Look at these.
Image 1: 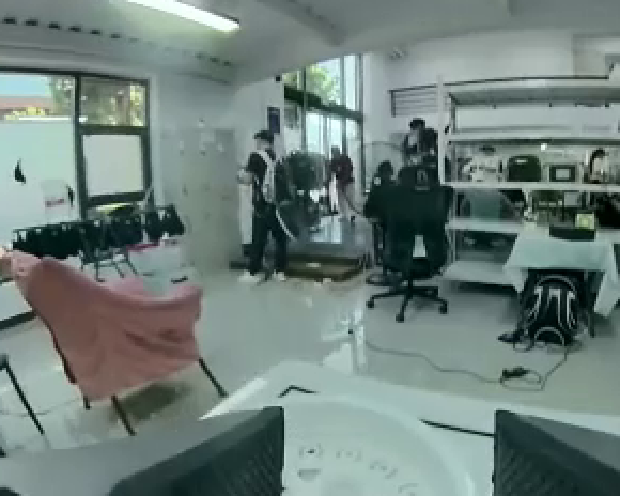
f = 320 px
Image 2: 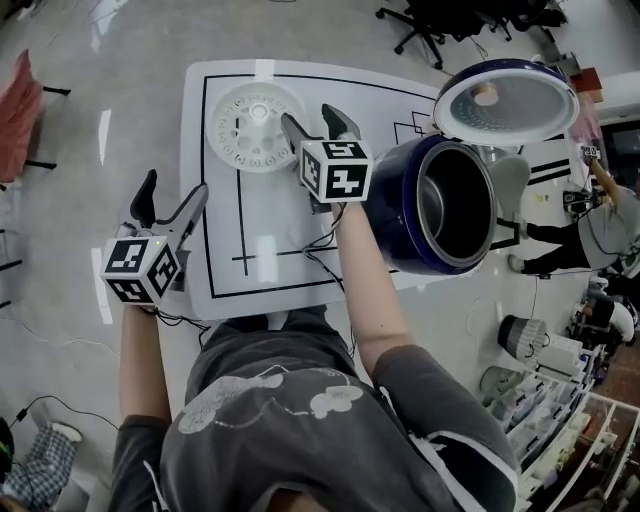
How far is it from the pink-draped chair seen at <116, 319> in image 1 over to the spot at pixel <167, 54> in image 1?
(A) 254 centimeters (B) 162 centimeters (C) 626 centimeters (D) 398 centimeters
D
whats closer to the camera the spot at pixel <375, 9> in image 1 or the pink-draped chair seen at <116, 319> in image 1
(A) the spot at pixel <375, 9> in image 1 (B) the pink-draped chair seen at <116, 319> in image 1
B
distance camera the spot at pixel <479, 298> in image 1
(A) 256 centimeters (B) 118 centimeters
A
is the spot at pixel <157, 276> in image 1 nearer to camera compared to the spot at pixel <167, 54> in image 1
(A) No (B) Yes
B
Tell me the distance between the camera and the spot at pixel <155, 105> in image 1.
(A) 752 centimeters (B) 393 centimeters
B
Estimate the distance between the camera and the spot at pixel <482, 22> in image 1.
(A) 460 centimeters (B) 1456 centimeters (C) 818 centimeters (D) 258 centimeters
D
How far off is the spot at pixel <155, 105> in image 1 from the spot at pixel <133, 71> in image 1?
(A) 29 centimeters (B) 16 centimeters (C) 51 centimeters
C
